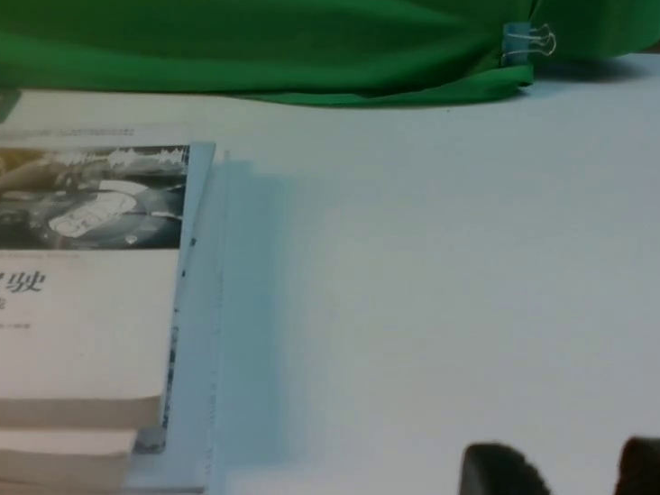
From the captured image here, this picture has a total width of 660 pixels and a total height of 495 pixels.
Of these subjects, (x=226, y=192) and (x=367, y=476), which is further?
(x=226, y=192)

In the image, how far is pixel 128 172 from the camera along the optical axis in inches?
15.63

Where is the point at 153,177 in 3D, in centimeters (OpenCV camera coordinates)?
(-8.5, -3.4, 39.3)

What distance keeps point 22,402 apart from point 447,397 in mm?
159

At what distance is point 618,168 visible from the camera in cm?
48.5

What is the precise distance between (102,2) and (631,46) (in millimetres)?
353

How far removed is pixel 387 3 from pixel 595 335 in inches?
11.09

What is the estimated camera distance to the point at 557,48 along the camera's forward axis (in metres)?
0.573

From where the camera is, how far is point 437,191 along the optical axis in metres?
0.463

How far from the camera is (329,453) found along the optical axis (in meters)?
0.295

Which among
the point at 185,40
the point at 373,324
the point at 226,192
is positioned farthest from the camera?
the point at 185,40

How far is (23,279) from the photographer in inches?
12.70

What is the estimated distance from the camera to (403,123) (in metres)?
0.540

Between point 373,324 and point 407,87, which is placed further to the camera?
point 407,87

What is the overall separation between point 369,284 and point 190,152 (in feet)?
0.375

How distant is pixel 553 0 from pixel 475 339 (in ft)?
0.959

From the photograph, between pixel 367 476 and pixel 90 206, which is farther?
pixel 90 206

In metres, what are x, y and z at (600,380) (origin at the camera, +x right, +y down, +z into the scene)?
(0.107, 0.053, 0.332)

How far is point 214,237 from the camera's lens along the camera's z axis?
1.290 feet

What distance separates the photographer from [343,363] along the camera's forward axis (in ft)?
1.111

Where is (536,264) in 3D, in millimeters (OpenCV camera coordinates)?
(99, 9, 403)

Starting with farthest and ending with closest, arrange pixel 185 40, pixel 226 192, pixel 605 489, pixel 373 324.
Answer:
pixel 185 40 → pixel 226 192 → pixel 373 324 → pixel 605 489

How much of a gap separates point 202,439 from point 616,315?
192mm
